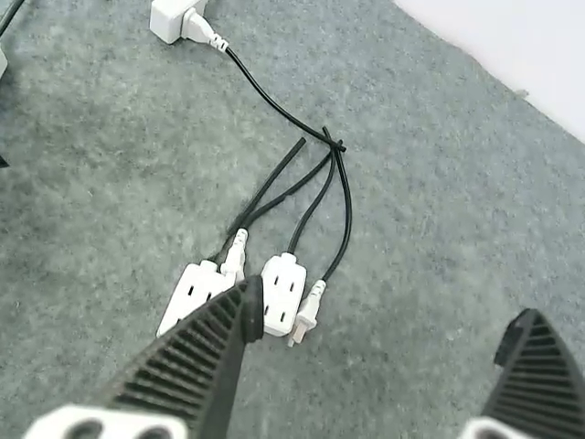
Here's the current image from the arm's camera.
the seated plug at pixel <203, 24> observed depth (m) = 0.32
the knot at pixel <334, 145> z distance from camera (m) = 0.35
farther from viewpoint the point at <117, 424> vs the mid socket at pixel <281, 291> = mid socket at pixel <281, 291>
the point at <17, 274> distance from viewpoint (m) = 0.24
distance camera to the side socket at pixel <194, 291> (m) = 0.26
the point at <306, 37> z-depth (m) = 0.39
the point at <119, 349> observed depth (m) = 0.25
